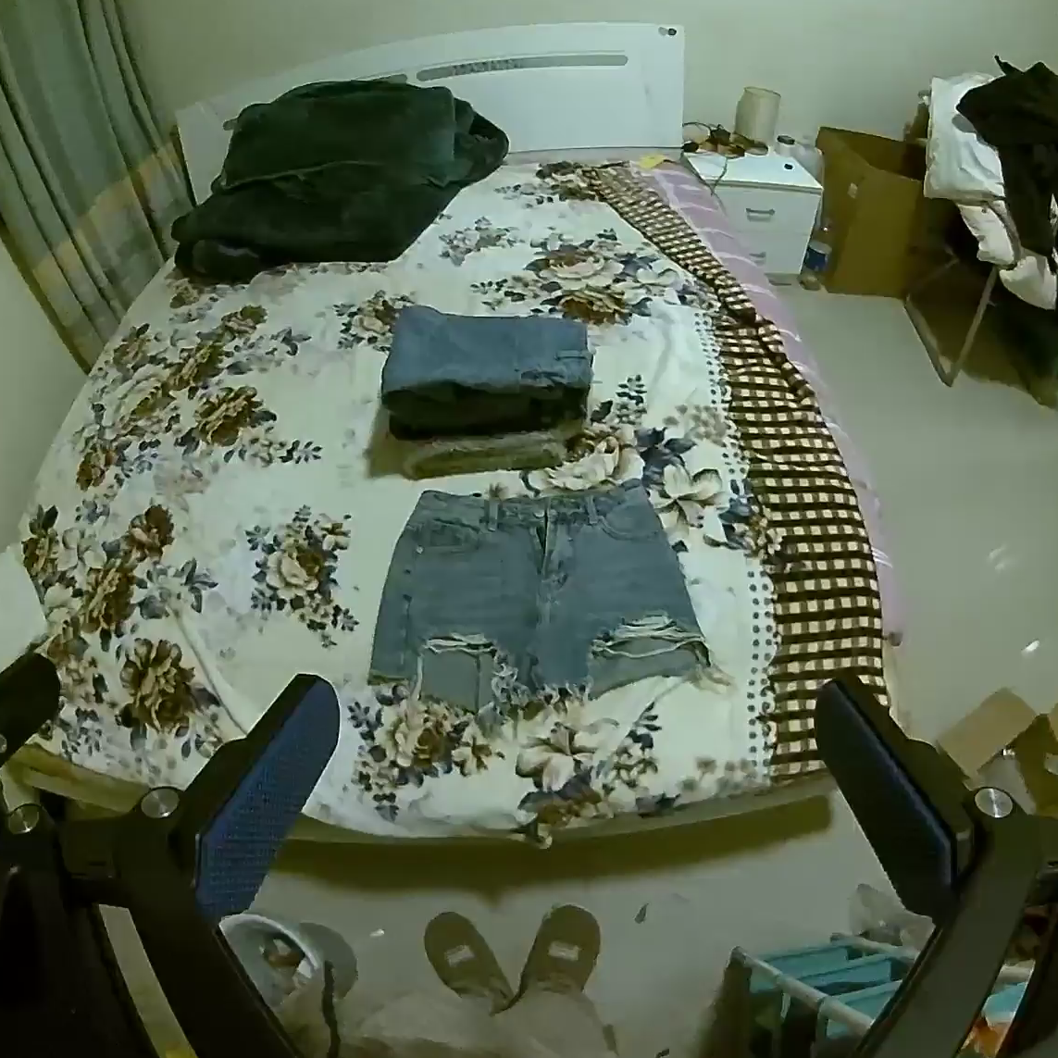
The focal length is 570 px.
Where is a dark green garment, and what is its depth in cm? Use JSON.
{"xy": [336, 172], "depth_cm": 130.5}
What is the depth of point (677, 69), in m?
1.604
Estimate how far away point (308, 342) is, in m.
1.165
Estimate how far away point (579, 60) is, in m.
1.559
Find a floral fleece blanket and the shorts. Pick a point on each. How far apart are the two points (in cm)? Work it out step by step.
Floral fleece blanket: at (217, 515), depth ≈ 91.3 cm
Shorts: at (541, 598), depth ≈ 82.6 cm
Offset across the image ≈ 63.0 cm
Depth offset = 91.3 − 82.6 = 8.7 cm
Total distance = √(offset across the image² + depth offset²) = √(63.0² + 8.7²) = 63.6 cm
